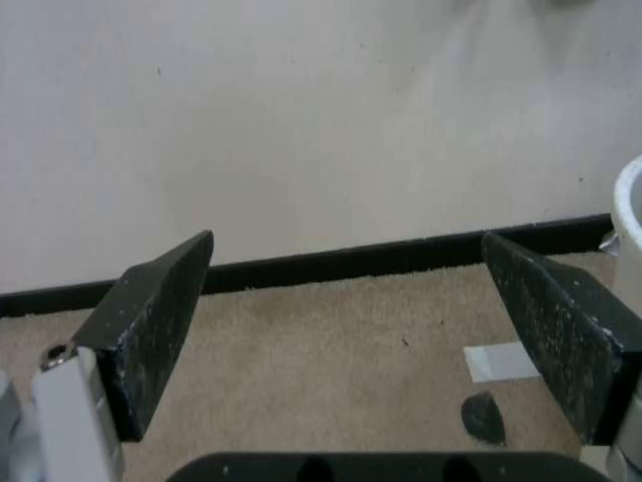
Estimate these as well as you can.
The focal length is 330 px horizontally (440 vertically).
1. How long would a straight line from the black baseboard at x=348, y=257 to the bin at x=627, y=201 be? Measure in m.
Approximately 0.468 meters.
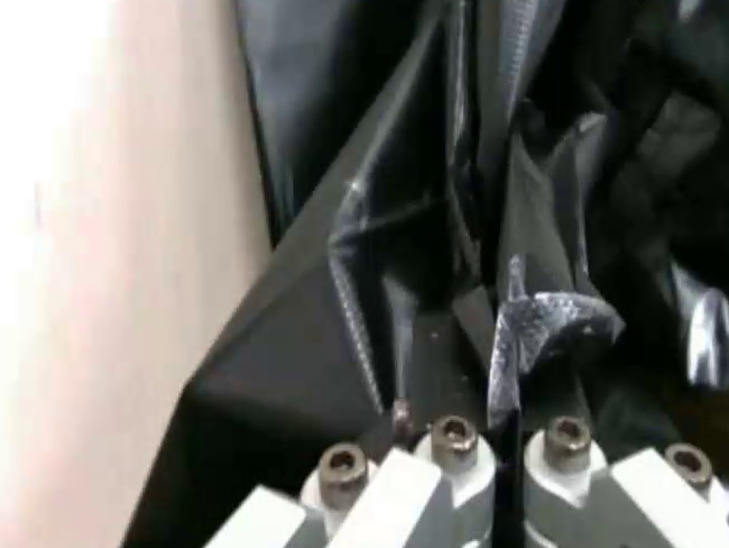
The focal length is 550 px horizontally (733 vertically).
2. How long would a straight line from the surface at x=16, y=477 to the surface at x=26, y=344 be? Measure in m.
Approximately 0.045 meters.
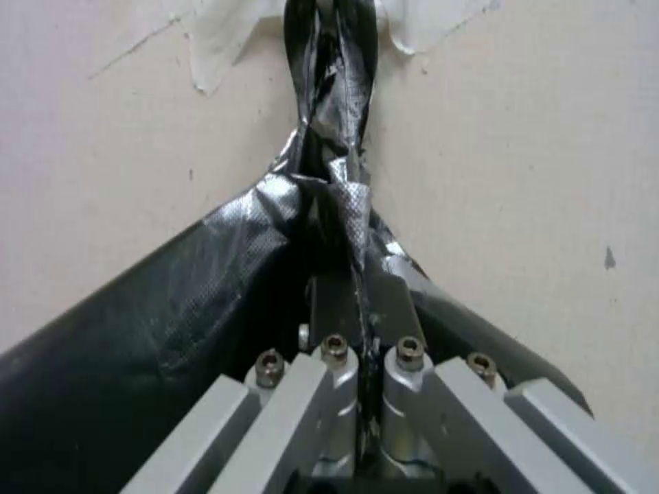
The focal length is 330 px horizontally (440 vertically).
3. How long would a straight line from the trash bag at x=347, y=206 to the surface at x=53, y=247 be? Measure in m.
Approximately 0.170 meters.
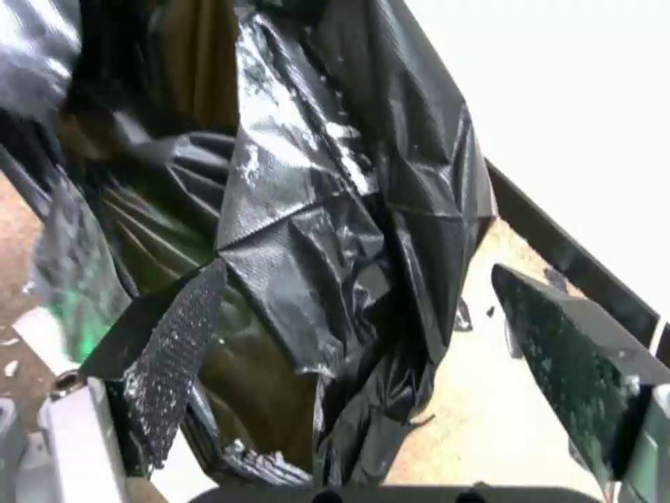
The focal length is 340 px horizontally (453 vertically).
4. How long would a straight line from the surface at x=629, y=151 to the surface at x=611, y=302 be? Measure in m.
Approximately 0.207 meters.
